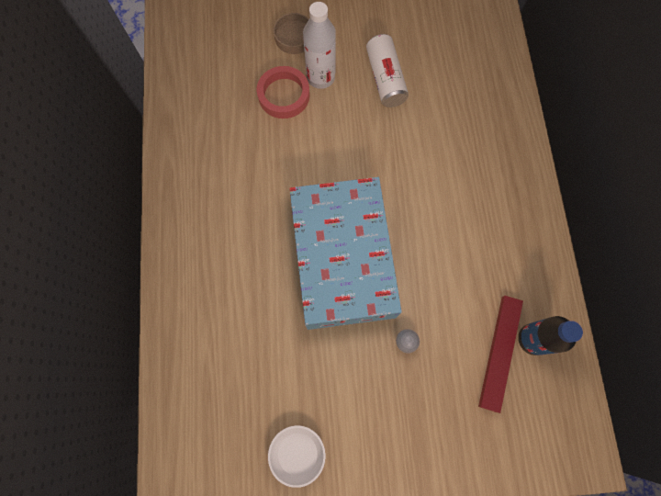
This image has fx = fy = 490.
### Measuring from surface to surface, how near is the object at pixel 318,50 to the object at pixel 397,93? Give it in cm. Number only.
7

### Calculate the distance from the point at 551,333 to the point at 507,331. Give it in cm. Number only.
10

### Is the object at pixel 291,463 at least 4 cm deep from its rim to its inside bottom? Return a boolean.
False

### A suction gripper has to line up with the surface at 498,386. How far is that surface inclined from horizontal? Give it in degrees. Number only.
0

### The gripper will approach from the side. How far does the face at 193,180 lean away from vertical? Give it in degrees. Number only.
90

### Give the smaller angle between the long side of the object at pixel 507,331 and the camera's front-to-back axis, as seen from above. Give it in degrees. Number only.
18

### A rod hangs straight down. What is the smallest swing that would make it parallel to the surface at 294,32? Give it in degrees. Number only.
90

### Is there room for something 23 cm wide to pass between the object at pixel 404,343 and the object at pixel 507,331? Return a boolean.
False

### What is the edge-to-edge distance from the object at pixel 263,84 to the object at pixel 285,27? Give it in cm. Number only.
4

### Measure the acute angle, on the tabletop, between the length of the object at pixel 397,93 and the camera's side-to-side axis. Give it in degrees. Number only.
78

